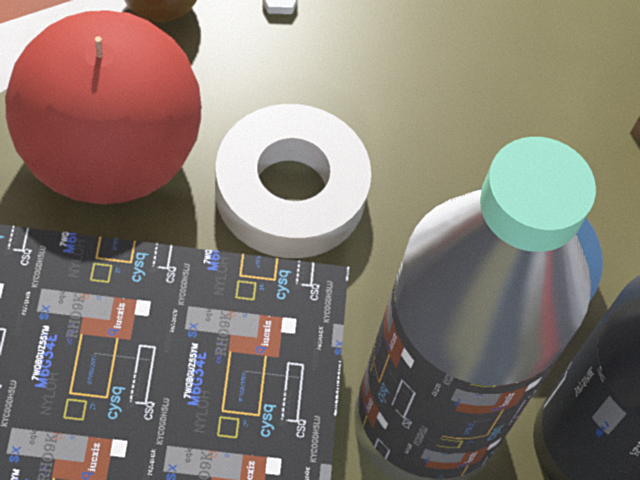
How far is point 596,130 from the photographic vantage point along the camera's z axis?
59.8cm

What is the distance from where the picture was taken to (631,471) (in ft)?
1.545

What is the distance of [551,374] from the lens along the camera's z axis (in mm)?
537

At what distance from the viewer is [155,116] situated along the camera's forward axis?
0.503 meters

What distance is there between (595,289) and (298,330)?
13.0 centimetres

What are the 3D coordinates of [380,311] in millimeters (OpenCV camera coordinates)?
(26, 30, 543)

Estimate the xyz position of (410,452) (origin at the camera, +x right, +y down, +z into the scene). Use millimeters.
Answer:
(34, 79, 477)

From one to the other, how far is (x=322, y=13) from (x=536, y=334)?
27.4 centimetres

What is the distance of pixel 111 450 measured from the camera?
47.0 cm

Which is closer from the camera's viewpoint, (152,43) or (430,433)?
(430,433)

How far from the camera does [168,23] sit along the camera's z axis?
1.978 ft

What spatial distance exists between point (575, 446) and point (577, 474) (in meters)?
0.019

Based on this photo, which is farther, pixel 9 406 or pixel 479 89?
pixel 479 89

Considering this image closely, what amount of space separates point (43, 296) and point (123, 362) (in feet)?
0.138

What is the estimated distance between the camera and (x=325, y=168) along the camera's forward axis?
1.843 feet

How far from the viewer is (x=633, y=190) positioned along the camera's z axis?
1.916ft

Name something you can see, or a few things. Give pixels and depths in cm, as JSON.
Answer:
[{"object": "bottle", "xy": [478, 315], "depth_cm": 38.2}]

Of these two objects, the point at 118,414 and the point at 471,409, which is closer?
the point at 471,409
